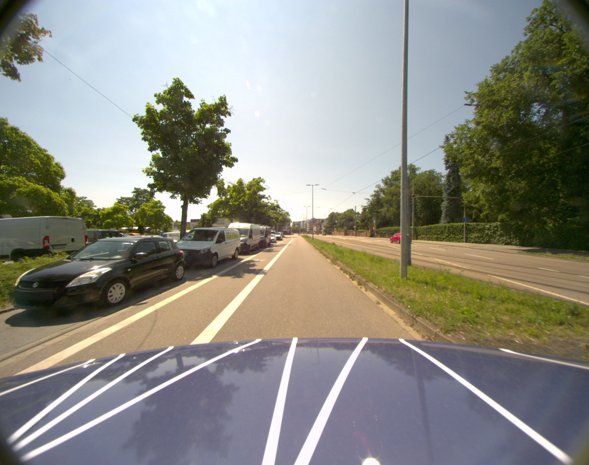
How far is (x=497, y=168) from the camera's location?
15105 mm

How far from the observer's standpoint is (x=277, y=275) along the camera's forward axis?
27.4 feet

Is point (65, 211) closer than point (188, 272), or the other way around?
point (188, 272)

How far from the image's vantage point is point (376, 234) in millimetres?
53500

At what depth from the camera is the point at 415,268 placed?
965cm

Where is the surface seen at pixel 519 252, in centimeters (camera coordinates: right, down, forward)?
(1548, 124, 1432)

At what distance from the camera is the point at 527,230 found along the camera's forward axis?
18237 millimetres

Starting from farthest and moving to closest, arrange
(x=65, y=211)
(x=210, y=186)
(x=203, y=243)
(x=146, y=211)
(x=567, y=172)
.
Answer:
1. (x=146, y=211)
2. (x=65, y=211)
3. (x=567, y=172)
4. (x=210, y=186)
5. (x=203, y=243)

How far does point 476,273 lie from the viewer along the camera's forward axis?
8515 millimetres

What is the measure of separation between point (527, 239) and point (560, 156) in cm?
683

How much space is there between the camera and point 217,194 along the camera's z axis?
19.6 m

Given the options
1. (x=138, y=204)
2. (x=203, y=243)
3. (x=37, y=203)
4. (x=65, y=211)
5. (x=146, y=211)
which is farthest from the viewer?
(x=138, y=204)

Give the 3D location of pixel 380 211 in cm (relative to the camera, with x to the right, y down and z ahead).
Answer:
(2189, -599, 5358)

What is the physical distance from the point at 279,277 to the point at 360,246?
18.9 m

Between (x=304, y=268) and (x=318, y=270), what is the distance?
0.78 metres

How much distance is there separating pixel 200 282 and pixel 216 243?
9.33ft

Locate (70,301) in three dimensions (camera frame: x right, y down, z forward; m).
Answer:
(-4.25, 1.25, 3.90)

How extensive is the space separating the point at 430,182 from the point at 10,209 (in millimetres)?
57765

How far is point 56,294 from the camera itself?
3872 mm

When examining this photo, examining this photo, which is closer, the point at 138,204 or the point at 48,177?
the point at 48,177

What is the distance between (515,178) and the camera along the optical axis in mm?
15386

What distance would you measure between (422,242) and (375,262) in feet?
80.4

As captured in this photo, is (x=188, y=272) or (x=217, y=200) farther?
(x=217, y=200)
